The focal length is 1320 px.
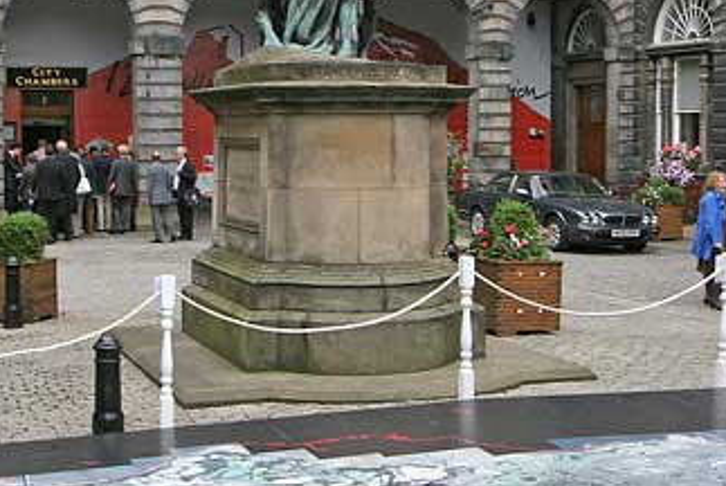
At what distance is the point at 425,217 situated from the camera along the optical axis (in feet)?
35.6

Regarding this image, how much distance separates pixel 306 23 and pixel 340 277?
7.75 ft

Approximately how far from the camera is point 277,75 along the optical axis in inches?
412

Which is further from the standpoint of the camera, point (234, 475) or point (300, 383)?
point (300, 383)

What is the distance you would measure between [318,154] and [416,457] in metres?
3.25

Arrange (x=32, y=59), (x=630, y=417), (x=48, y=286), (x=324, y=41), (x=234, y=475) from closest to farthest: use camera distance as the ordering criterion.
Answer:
(x=234, y=475)
(x=630, y=417)
(x=324, y=41)
(x=48, y=286)
(x=32, y=59)

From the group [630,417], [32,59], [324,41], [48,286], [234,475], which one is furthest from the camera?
[32,59]

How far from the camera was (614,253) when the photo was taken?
23321 millimetres

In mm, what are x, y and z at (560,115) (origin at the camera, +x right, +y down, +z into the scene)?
(5097, -3292, 34621)

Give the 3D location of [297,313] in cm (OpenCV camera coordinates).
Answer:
(-52, 56, 1047)

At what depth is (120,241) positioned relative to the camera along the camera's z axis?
2463cm

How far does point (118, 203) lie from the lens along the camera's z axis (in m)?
26.2

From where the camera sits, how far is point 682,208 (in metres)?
26.2

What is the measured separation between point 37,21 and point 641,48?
1383 centimetres

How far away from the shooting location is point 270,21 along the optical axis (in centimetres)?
1164

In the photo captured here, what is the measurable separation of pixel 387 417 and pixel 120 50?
74.2 ft

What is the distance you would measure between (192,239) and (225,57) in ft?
24.9

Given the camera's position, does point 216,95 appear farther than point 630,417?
Yes

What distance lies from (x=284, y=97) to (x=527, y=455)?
365cm

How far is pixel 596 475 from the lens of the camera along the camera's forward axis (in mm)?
7599

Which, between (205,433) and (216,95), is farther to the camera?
(216,95)

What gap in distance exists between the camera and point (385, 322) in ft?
34.2

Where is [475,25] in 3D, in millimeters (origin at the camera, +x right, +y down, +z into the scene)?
(2528, -4906, 30062)
